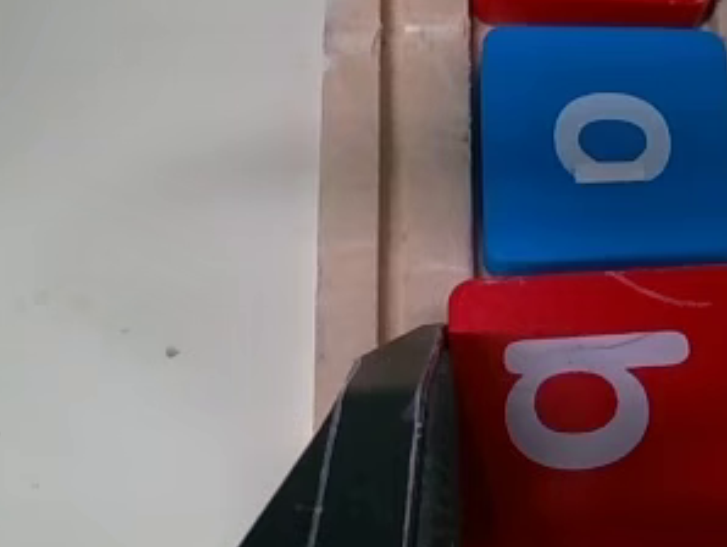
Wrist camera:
the point at column 18, row 528 depth (from camera) ... 13.3 centimeters
the point at column 696, row 23 range from camera ... 12.7 centimeters
the point at column 484, row 435 z distance from camera ... 9.8 centimeters
sensor-to-point at column 559, row 277 distance ... 9.9 centimeters
the point at column 628, row 374 distance from lens ... 9.6 centimeters
depth at the point at column 159, row 372 ... 13.7 centimeters
depth to the point at column 442, row 299 ... 12.5 centimeters
